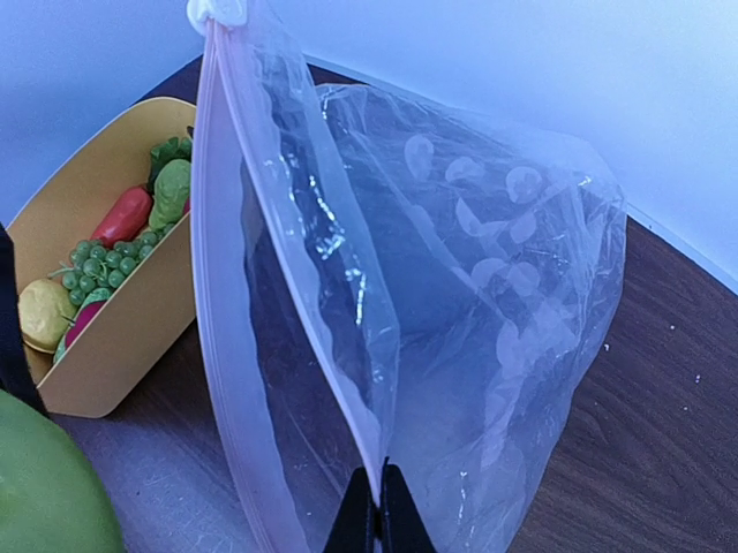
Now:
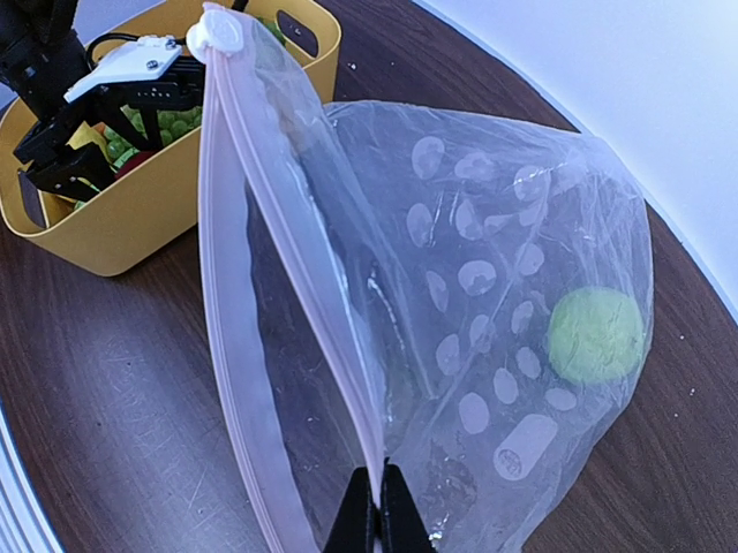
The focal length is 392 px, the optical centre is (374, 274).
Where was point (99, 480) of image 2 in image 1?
out of view
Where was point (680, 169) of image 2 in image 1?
[626, 156]
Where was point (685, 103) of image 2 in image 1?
[609, 88]
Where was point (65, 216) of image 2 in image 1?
[49, 368]
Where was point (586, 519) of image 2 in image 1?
[612, 541]
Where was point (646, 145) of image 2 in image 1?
[585, 143]
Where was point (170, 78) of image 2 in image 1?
moved
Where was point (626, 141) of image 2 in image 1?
[564, 144]
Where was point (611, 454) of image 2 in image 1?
[623, 471]
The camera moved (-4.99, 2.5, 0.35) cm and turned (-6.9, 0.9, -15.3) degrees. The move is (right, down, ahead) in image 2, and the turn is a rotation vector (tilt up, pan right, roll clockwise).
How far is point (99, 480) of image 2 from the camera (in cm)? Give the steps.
In image 1: out of view, so can't triangulate
Estimated depth: about 23.9 cm
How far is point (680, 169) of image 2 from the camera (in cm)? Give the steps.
In image 1: (626, 156)
Lens distortion: too large to triangulate
Estimated depth: about 34.0 cm
